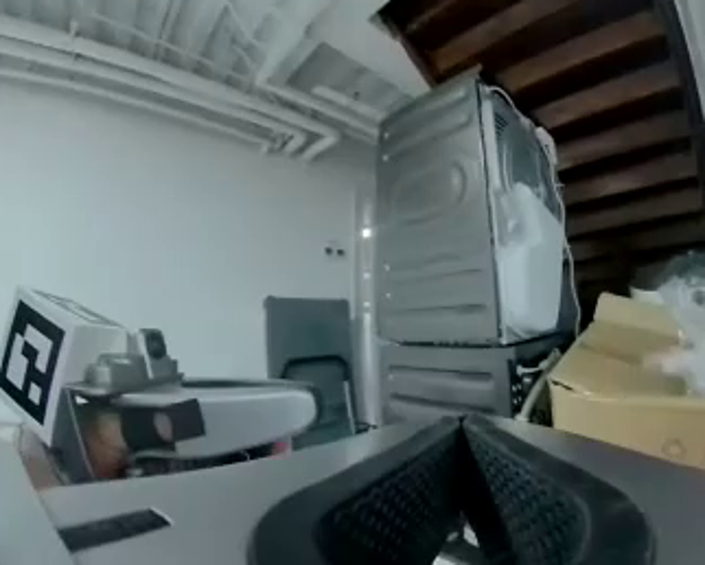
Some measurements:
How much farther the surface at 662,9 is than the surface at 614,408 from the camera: 37.5 cm.
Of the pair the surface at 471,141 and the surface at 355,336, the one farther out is the surface at 355,336.
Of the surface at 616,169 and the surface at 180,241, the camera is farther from the surface at 180,241.
